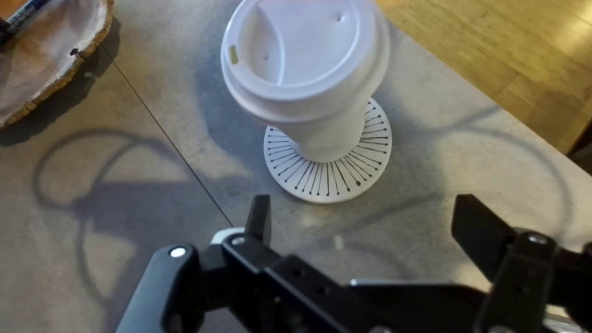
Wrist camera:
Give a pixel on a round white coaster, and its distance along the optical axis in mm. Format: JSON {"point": [296, 178], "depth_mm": 266}
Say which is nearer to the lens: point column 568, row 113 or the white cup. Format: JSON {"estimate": "white cup"}
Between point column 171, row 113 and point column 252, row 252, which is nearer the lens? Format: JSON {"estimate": "point column 252, row 252"}
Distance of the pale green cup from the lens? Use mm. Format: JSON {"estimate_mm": null}
